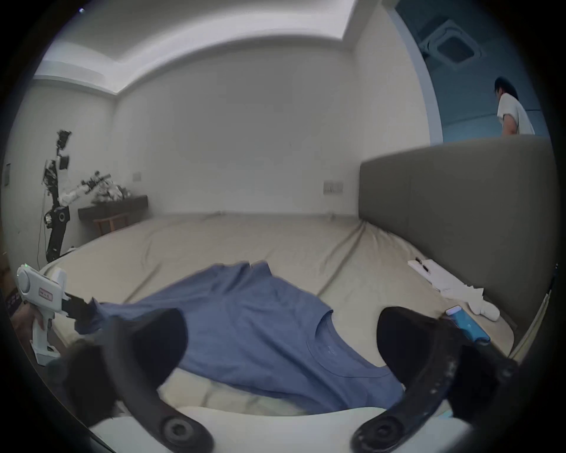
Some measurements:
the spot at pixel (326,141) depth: 128.5 centimeters.
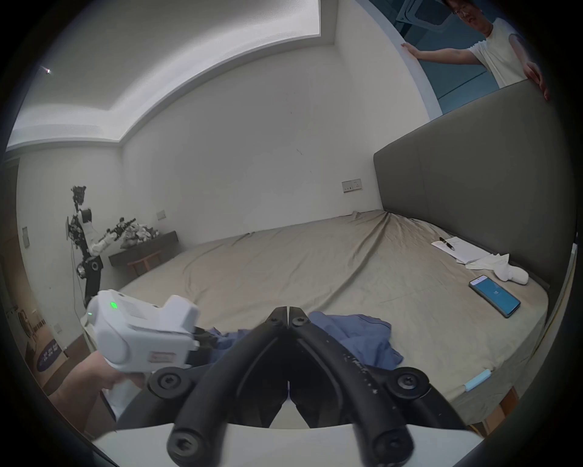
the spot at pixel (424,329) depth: 23.8 centimeters.
